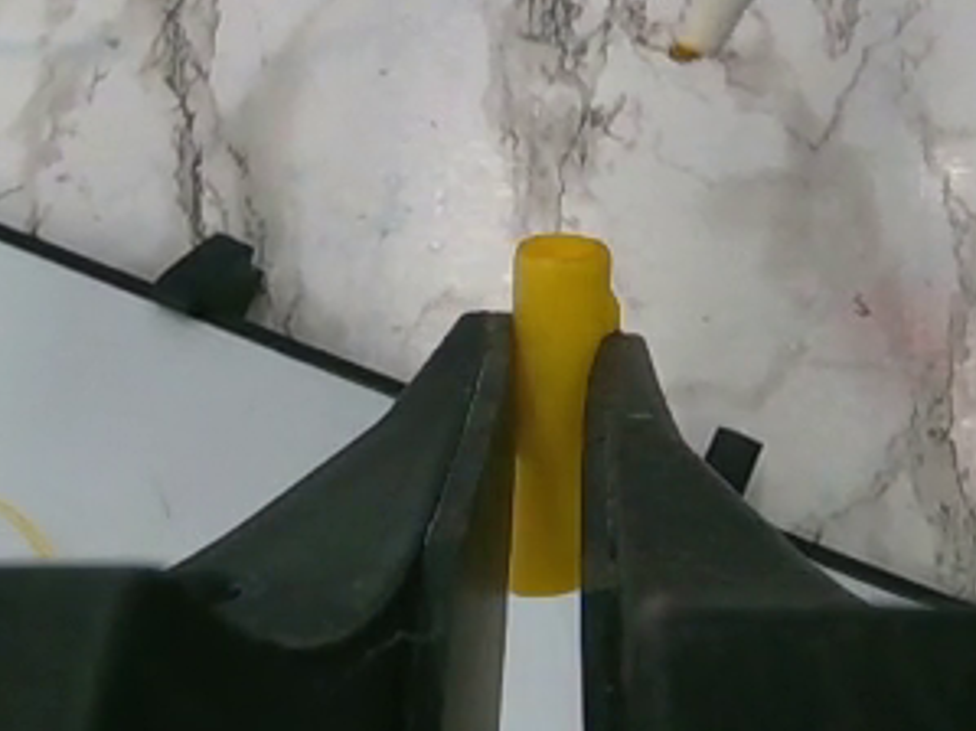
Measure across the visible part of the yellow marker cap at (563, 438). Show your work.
Actual size: about 4.2 cm
Endpoints: (562, 592), (566, 237)
Size in the image = sqrt((566 - 562)^2 + (592 - 237)^2) = 355 px
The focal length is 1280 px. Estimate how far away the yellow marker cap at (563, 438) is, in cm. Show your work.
Depth = focal length * actual size / size in the image = 1280 * 4.2 / 355 = 15.1 cm
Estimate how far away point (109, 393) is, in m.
0.320
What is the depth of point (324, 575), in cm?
7.9
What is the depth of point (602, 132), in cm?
39.0
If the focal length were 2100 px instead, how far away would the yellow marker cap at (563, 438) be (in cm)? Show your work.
Depth = focal length * actual size / size in the image = 2100 * 4.2 / 355 = 24.8 cm
